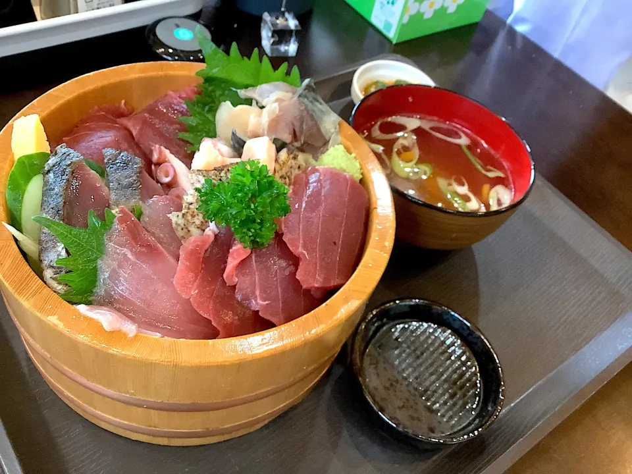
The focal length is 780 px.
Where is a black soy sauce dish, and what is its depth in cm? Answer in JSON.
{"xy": [426, 374], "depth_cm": 42.8}
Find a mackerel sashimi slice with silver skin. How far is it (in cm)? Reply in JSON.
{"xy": [66, 205], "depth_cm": 37.7}
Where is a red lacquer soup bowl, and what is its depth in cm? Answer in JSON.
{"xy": [482, 126], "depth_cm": 50.8}
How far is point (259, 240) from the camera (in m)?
0.38
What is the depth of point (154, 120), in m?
0.43
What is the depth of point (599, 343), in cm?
47.3
